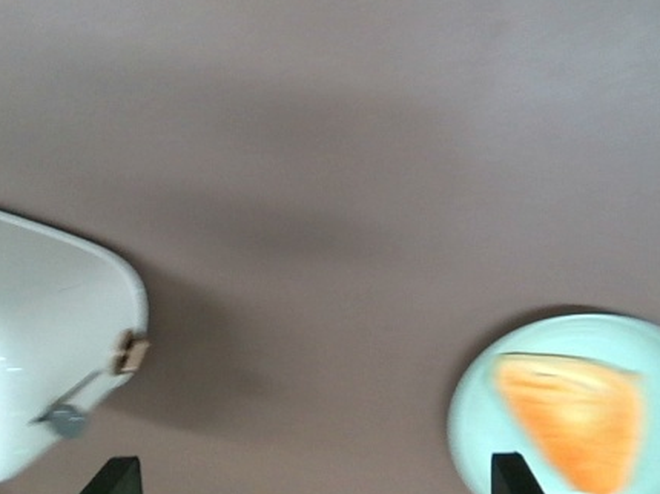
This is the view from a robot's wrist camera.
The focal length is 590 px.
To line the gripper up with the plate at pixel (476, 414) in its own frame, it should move 0.102 metres right and 0.123 metres down.
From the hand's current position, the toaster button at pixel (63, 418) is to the left.
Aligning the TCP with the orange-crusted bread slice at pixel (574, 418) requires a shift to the right.
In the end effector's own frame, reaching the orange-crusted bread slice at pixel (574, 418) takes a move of 0.166 metres right, 0.107 metres down and 0.266 metres forward.
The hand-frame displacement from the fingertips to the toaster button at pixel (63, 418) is 0.180 metres left, 0.084 metres down and 0.210 metres forward.
